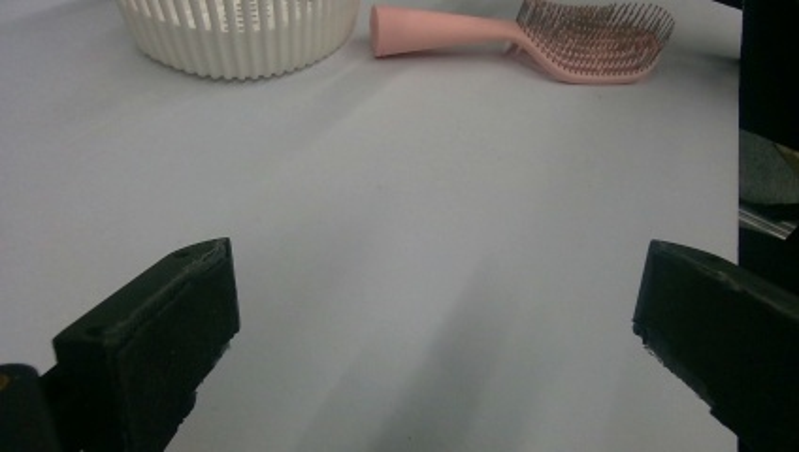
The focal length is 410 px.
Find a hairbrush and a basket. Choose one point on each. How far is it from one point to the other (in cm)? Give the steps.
Hairbrush: at (594, 44), depth ~ 31.1 cm
Basket: at (217, 38), depth ~ 20.8 cm
Offset in the image plane ~ 24.6 cm
Depth offset = 31.1 - 20.8 = 10.3 cm
Distance = sqrt(offset in the image plane**2 + depth offset**2) = sqrt(24.6**2 + 10.3**2) = 26.7 cm
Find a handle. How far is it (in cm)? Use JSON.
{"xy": [409, 31], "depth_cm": 25.8}
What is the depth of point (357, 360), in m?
0.149
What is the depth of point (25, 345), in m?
0.135
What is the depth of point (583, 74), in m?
0.289
